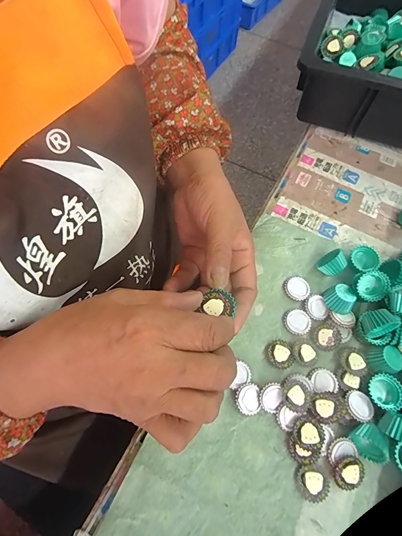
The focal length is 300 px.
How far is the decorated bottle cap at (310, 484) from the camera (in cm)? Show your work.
Endpoints: (312, 466), (312, 502)
Actual span ≈ 3.1 cm
Span in pixels = 502 - 466 = 36 px
Depth = focal length × actual span / span in pixels = 300 × 3.1 / 36 = 25.8 cm
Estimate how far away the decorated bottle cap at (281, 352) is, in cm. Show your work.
Endpoints: (279, 340), (279, 368)
Actual span ≈ 2.9 cm
Span in pixels = 368 - 340 = 28 px
Depth = focal length × actual span / span in pixels = 300 × 2.9 / 28 = 31.1 cm
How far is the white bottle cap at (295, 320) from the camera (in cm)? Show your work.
Endpoints: (283, 321), (311, 321)
Actual span ≈ 3.0 cm
Span in pixels = 311 - 283 = 28 px
Depth = focal length × actual span / span in pixels = 300 × 3.0 / 28 = 32.1 cm
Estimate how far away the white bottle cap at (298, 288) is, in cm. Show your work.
Endpoints: (283, 288), (310, 288)
Actual span ≈ 2.9 cm
Span in pixels = 310 - 283 = 27 px
Depth = focal length × actual span / span in pixels = 300 × 2.9 / 27 = 32.2 cm
